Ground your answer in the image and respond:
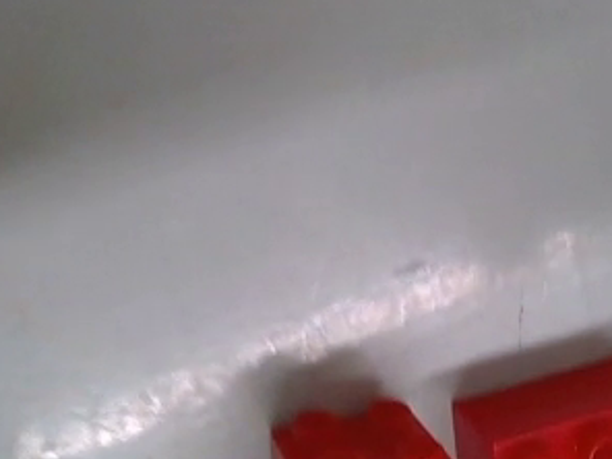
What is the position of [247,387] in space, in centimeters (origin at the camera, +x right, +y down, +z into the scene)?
(-1.2, 3.3, 16.7)

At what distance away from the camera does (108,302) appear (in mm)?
155

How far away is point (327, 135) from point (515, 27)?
44 mm

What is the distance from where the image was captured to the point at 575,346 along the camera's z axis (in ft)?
0.617

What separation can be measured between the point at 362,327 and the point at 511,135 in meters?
0.051

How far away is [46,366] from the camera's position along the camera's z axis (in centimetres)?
15.5

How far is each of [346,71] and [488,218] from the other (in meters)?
0.045

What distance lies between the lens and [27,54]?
0.140 meters

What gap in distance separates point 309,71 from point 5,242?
0.064 metres

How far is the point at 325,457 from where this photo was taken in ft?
0.504

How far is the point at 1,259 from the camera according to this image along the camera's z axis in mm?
147

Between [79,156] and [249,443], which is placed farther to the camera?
[249,443]

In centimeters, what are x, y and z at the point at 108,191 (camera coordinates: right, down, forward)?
(-3.6, -0.7, 15.0)

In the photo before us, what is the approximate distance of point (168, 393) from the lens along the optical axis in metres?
0.163

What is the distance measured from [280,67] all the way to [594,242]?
0.271 ft

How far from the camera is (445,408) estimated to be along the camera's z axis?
182 mm

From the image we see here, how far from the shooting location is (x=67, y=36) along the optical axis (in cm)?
14.1

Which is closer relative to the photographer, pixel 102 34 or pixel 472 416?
pixel 102 34

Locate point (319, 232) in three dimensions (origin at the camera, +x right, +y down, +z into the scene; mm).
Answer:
(3, 1, 163)

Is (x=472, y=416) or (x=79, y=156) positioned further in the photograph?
(x=472, y=416)

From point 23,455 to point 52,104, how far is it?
6.9cm
